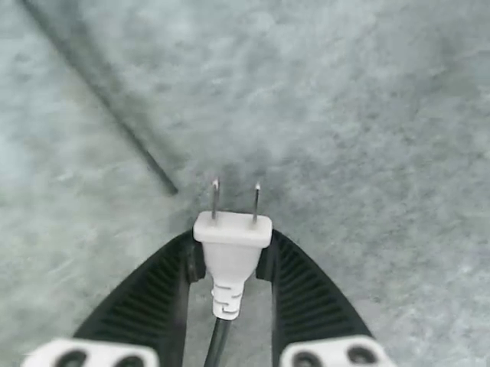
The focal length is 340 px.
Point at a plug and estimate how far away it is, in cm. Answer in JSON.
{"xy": [233, 238], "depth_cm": 10.7}
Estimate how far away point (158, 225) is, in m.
0.120
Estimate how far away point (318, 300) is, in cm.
9.2
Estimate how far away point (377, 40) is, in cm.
10.7
